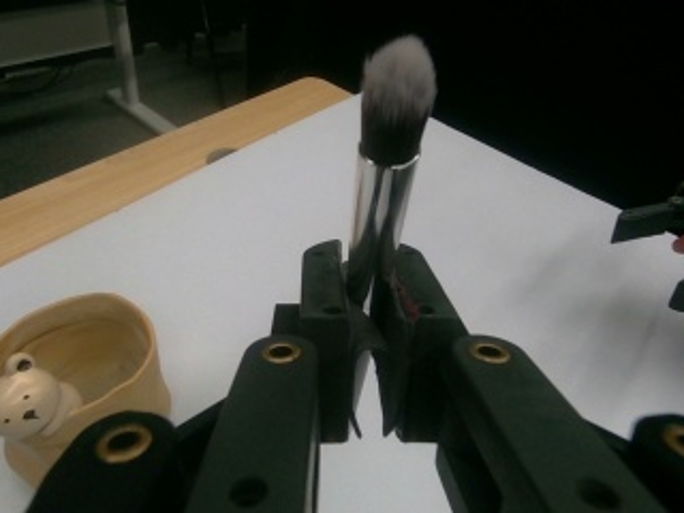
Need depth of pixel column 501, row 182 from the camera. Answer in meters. 0.531 m.
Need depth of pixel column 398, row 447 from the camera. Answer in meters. 0.294 m.
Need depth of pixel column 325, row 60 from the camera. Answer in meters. 1.168 m.
